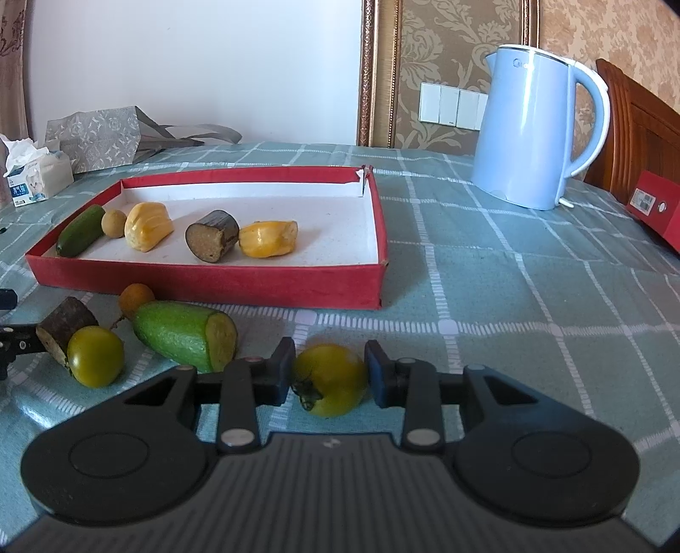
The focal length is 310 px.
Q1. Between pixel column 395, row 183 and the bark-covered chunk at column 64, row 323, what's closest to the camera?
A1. Should be the bark-covered chunk at column 64, row 323.

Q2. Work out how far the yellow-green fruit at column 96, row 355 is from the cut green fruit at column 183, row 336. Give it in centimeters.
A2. Around 5.5 centimeters, point to point.

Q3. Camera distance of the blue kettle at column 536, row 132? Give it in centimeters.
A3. Close to 34.0 centimeters.

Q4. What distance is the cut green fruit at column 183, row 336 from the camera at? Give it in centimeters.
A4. Around 14.4 centimeters.

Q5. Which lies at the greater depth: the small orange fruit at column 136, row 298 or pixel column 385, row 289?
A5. Pixel column 385, row 289, I'd say.

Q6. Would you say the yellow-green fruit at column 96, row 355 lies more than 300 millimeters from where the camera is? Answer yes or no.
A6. no

